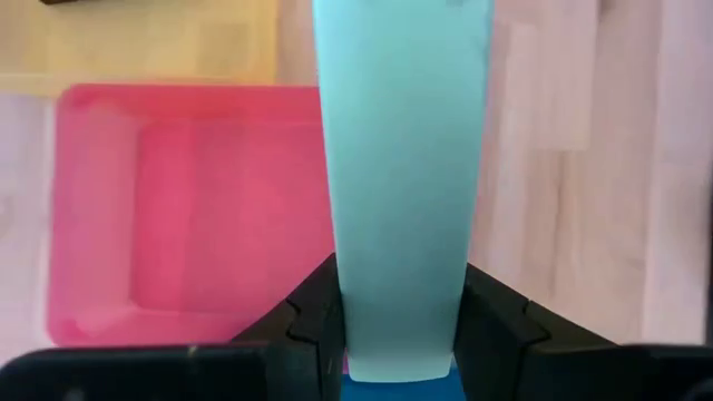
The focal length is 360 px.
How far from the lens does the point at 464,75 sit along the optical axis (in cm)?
6.3

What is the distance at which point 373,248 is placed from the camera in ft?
0.26

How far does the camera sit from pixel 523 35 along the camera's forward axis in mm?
291

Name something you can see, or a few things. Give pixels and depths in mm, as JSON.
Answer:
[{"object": "stapler", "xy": [402, 177], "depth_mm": 71}, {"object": "pink tray", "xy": [167, 212], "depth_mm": 314}]

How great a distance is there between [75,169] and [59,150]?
1.7 centimetres

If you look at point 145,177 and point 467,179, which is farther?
point 145,177

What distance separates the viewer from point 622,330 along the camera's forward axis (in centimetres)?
28.1

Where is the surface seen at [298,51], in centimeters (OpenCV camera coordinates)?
(-5.2, -13.0, 30.6)

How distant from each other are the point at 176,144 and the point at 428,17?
307 mm

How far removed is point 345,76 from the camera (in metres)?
0.06

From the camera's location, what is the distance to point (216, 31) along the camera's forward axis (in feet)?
1.02

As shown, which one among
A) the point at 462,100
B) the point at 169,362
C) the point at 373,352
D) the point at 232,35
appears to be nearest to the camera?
the point at 169,362

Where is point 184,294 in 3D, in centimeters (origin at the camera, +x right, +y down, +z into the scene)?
(-15.1, 7.8, 31.1)

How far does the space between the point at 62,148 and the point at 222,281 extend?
15.1 centimetres

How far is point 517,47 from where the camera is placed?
291mm

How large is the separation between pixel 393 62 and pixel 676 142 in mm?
326

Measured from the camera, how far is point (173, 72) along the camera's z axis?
314mm
